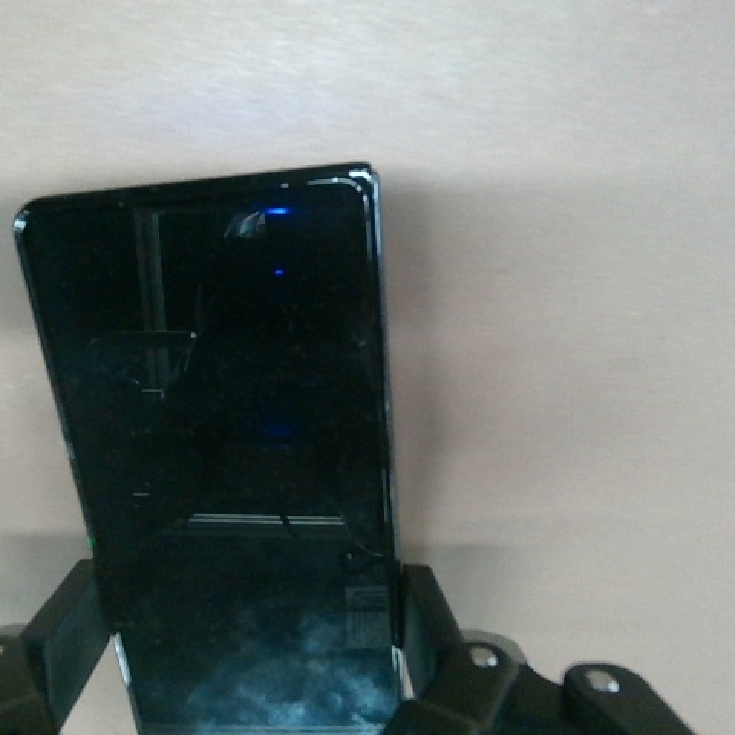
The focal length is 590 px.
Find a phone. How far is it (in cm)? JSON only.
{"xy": [209, 313], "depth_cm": 10.9}
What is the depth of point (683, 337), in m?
0.130
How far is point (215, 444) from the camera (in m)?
0.119
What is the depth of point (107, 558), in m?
0.132
